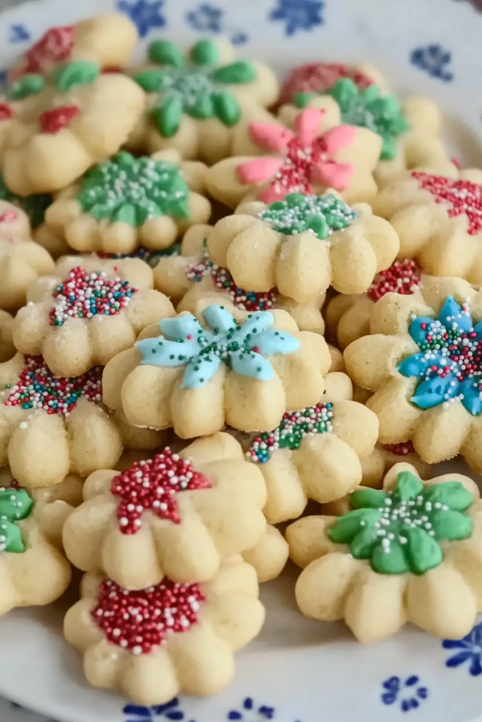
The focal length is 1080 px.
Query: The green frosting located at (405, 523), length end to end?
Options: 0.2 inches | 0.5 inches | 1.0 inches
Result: 1.0 inches
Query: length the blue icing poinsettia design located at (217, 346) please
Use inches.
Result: 1.1 inches
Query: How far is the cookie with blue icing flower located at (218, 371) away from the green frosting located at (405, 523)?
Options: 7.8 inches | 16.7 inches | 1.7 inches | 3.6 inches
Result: 1.7 inches
